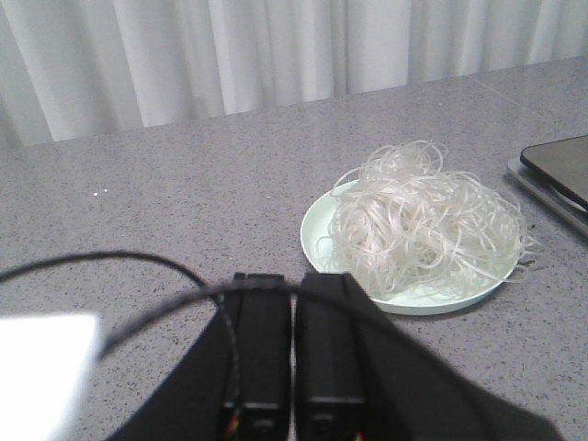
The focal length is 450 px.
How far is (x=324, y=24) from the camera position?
675 mm

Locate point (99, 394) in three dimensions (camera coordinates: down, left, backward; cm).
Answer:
(13.3, 13.4, -31.1)

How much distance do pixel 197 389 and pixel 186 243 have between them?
1.262 ft

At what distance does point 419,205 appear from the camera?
34.9 cm

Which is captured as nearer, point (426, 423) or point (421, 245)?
point (426, 423)

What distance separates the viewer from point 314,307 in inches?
3.98

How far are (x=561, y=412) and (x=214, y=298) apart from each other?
0.27 metres

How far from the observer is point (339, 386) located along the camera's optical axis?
79 millimetres

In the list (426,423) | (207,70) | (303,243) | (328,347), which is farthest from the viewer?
(207,70)

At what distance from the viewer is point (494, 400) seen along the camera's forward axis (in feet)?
0.22

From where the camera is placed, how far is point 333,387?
0.258 feet

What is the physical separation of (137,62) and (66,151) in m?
0.16

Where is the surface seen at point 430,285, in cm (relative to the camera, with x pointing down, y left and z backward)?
(6.8, -10.8, -36.1)

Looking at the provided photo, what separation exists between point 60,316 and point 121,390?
106 millimetres

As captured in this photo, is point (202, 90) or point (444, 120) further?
point (202, 90)

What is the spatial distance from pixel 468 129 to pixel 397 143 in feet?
0.32

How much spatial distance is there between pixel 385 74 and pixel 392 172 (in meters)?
0.41

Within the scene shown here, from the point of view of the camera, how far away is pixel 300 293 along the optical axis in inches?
3.87

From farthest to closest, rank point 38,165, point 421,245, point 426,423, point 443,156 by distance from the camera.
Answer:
point 38,165 → point 443,156 → point 421,245 → point 426,423

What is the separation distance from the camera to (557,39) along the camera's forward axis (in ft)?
2.61

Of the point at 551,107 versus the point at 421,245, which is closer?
the point at 421,245

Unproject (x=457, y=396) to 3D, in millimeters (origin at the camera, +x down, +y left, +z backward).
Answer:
(29, -24, -68)

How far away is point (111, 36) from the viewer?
2.112ft
